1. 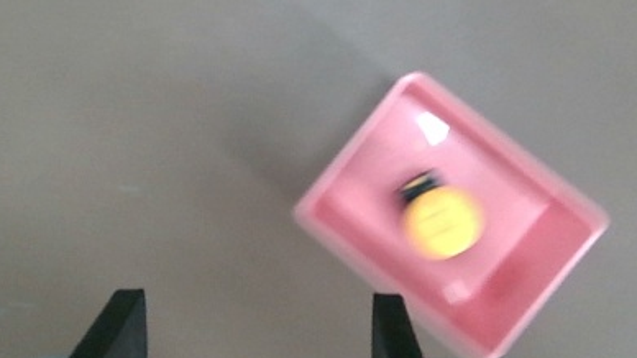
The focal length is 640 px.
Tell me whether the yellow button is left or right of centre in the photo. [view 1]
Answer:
right
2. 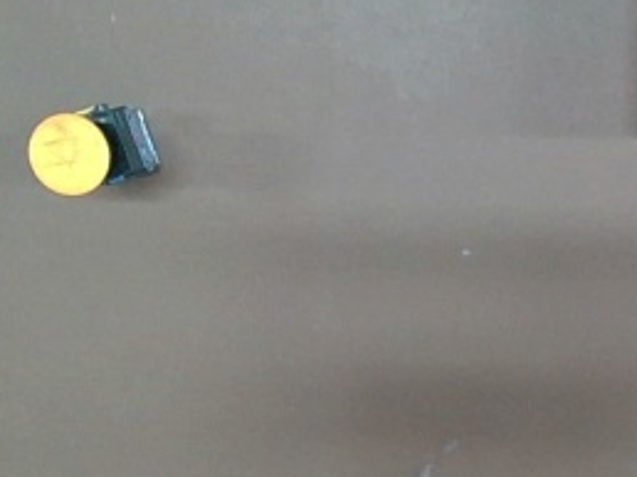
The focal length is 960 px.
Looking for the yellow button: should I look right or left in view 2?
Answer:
left
